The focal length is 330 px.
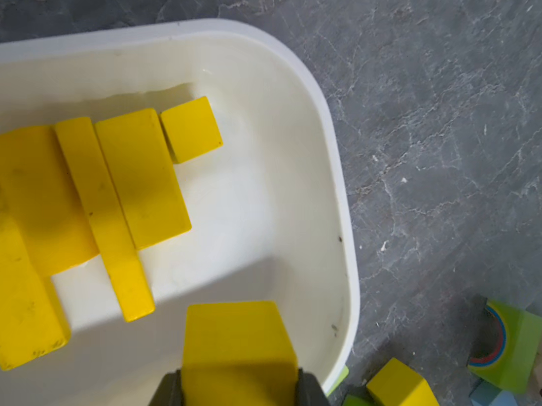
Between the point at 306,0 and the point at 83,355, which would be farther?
the point at 306,0

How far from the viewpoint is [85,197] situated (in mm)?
137

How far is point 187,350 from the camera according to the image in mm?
87

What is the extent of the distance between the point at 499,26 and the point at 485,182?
112 mm

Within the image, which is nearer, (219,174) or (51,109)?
(51,109)

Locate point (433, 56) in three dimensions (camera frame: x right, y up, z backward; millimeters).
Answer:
(114, 98, -251)

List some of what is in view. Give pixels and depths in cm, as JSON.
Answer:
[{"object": "white tub", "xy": [322, 125], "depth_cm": 14.5}, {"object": "yellow cube", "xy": [237, 339], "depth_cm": 9.3}]

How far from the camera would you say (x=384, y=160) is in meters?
0.239

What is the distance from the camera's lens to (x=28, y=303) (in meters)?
0.141

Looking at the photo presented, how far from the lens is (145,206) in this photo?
0.487ft

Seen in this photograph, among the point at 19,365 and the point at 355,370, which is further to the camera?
the point at 355,370

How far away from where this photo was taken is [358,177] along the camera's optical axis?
232 millimetres

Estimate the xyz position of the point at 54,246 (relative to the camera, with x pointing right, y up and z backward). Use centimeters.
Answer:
(-9.7, -1.8, -13.8)

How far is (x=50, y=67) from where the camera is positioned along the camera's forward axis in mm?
106

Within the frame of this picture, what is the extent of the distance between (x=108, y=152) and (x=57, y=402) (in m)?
0.128

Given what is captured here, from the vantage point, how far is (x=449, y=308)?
0.905 feet

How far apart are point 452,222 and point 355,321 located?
0.156 metres

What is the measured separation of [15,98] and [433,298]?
0.947 feet
